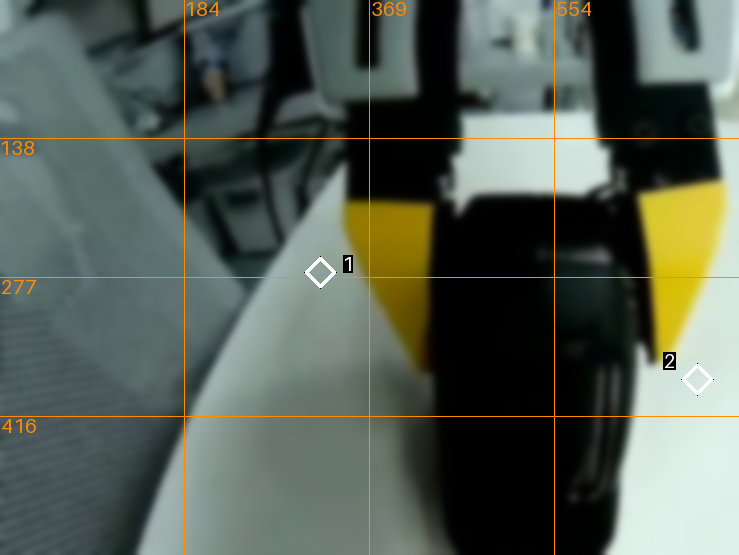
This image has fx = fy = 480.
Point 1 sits 26.3 cm from the camera.
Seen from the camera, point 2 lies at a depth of 14.7 cm.
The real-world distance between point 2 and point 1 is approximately 19.2 cm.
